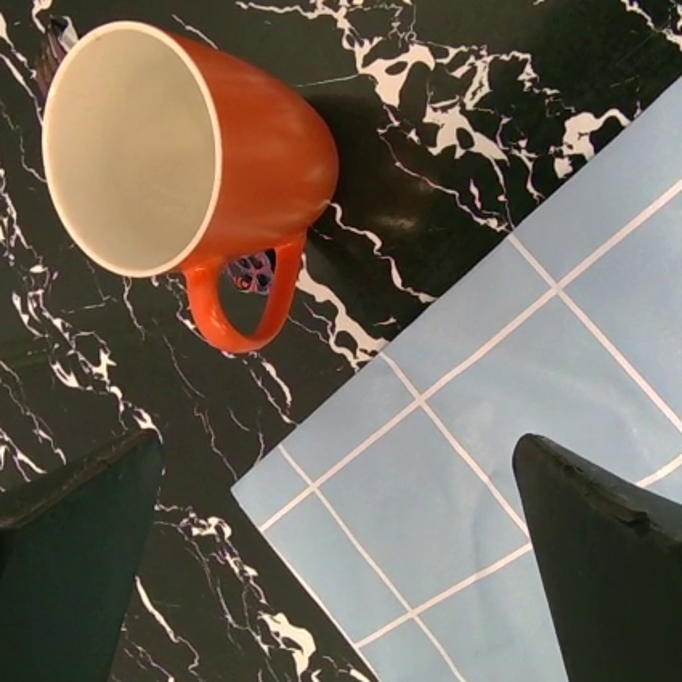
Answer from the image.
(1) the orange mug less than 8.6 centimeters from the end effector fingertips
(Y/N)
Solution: N.
